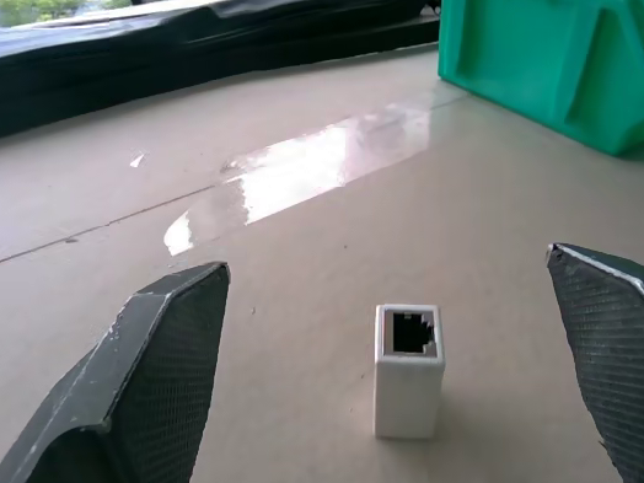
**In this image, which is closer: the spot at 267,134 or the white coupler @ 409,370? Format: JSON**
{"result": "white coupler @ 409,370"}

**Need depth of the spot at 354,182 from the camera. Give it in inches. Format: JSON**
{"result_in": 9.7}

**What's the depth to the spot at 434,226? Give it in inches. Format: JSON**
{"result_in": 8.4}

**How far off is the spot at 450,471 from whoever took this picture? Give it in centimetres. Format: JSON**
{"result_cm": 12.6}

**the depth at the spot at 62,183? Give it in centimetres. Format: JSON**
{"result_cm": 26.0}

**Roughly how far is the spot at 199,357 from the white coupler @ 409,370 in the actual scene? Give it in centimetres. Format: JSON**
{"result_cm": 5.5}

